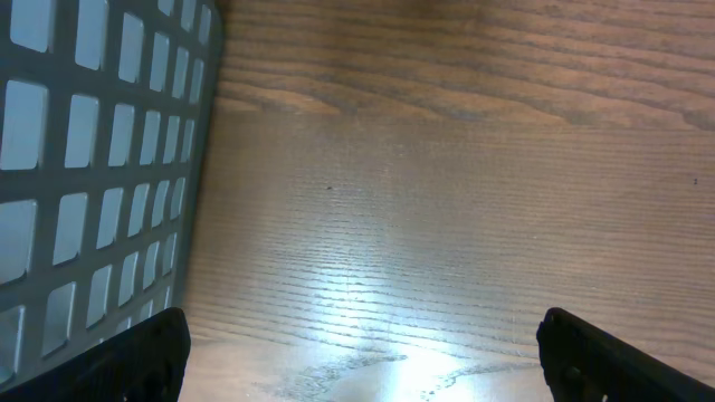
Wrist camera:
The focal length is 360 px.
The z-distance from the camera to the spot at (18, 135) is 10.8 centimetres.
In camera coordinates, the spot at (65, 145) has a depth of 12.6 centimetres.
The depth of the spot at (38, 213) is 12.0 centimetres.
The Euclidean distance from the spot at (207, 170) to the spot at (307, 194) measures 7.9 centimetres.
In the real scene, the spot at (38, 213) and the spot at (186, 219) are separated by 13.8 centimetres, point to point.
